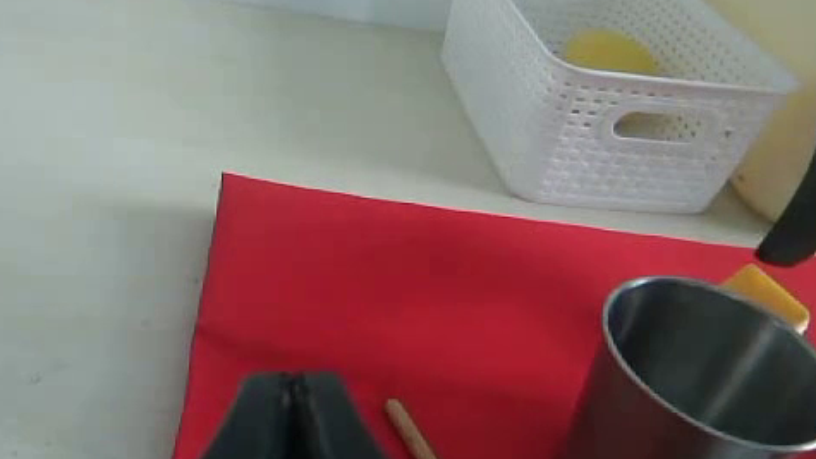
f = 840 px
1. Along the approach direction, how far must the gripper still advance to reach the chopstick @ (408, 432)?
Approximately 7.0 inches.
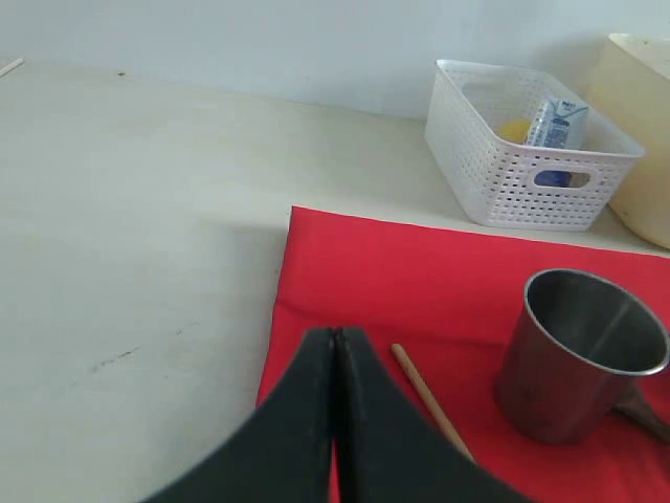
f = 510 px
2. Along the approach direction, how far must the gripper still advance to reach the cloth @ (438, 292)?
Approximately 9.7 inches.
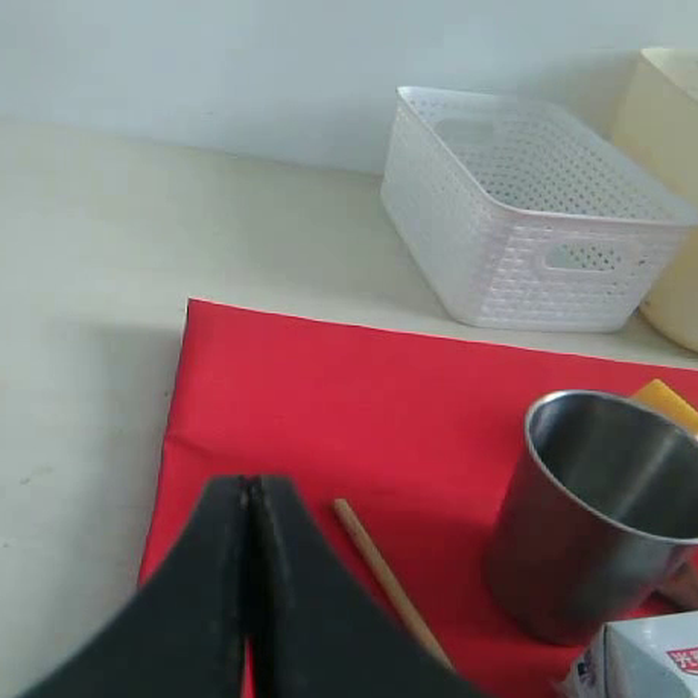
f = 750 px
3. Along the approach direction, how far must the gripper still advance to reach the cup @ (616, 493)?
Approximately 6.9 inches.
